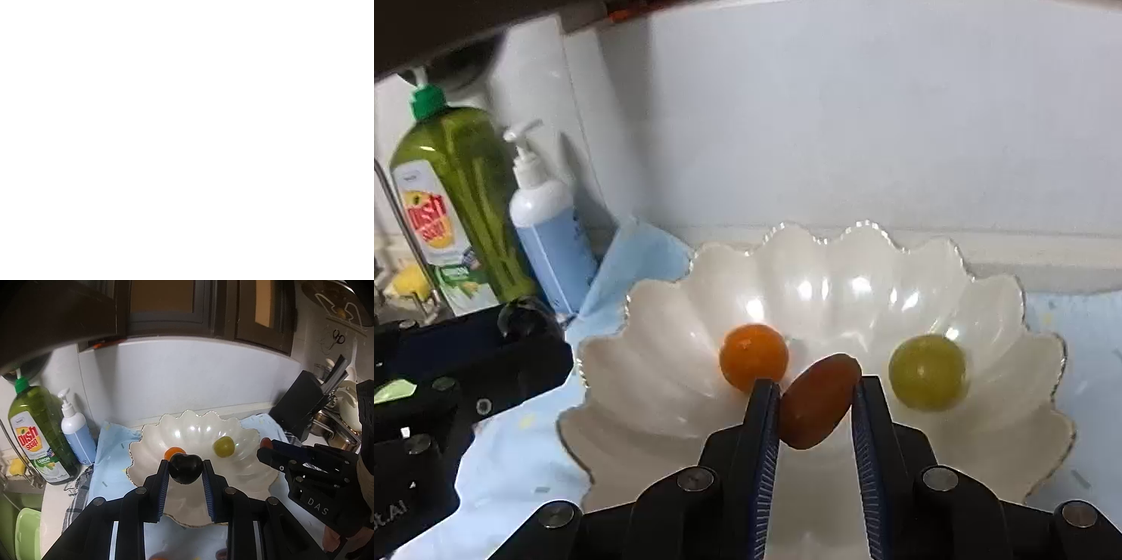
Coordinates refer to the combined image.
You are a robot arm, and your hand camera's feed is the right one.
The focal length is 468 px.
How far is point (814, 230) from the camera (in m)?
0.38
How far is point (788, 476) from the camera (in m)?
0.25
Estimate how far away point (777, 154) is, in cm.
34.9
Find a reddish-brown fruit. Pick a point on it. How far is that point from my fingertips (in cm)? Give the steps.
Where the fingertips would meet: at (819, 392), depth ≈ 12.9 cm
Reddish-brown fruit: at (818, 400), depth ≈ 11.8 cm
Ahead = object depth - fingertip depth = 11.8 - 12.9 = -1.1 cm
Right of the fingertips ≈ 0.0 cm
Down from the fingertips ≈ -0.1 cm
Total distance = sqrt(ahead^2 + right^2 + down^2) = sqrt((-1.1)^2 + 0.0^2 + (-0.1)^2) = 1.1 cm
